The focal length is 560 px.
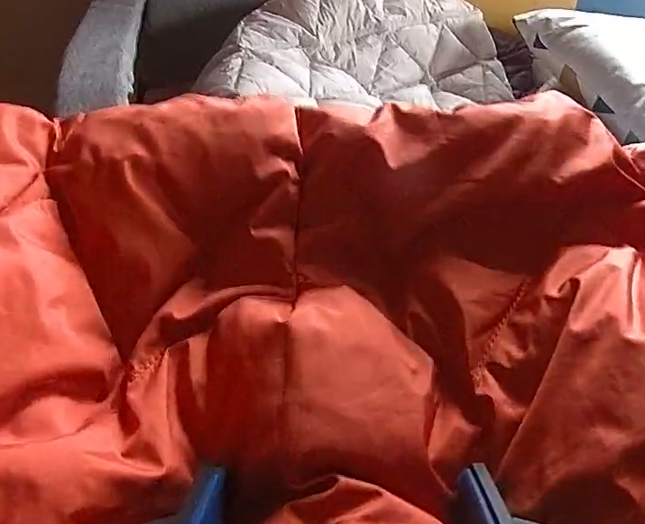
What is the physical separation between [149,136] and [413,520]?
0.127 metres

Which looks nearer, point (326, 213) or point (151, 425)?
point (151, 425)

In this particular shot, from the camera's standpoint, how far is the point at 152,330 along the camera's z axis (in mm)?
138

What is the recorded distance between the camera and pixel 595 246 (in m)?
0.145

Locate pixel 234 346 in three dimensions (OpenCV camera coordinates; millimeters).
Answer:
(-21, 20, 128)

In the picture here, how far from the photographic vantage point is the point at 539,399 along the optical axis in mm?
113

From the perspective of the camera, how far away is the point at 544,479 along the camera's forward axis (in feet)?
0.343

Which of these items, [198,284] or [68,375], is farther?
[198,284]

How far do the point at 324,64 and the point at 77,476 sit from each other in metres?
0.630

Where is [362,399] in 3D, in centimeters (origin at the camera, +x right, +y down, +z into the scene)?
(0.9, 3.0, 11.9)

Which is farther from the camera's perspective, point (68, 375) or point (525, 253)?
point (525, 253)

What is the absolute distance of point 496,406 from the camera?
0.121m

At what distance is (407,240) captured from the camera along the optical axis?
0.157 meters

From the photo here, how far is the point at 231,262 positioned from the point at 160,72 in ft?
2.550

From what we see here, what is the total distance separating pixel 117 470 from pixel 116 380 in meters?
0.031

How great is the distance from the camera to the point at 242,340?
0.128 meters

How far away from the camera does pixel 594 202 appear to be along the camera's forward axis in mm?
153

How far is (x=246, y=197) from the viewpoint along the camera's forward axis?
15.6 centimetres

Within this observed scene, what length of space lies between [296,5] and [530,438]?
2.141 feet

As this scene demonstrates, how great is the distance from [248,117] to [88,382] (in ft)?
0.293

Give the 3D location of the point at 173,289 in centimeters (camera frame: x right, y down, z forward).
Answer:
(-4.0, 0.7, 14.7)
